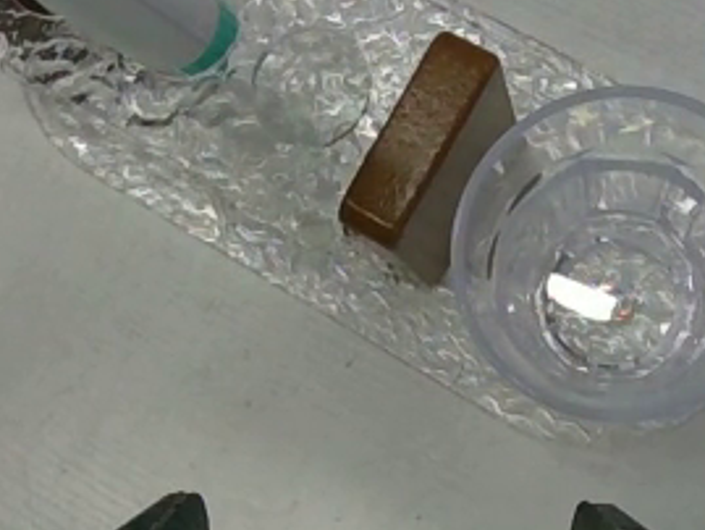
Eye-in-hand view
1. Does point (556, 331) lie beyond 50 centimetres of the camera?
No
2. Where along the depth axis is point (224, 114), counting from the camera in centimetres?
37.9
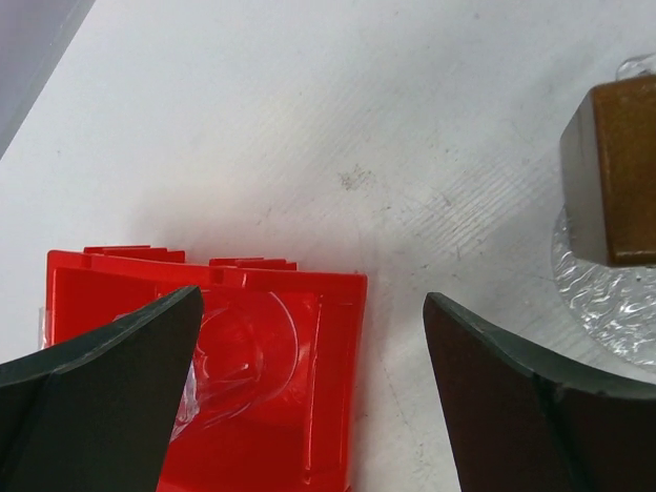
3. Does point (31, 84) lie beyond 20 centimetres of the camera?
Yes
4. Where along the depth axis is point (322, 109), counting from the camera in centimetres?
25.3
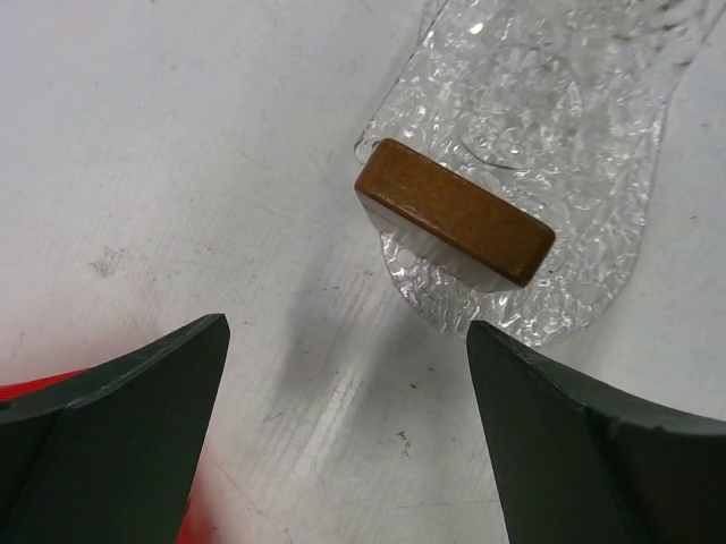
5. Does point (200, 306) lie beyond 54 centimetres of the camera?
No
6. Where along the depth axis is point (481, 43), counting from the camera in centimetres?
21.0
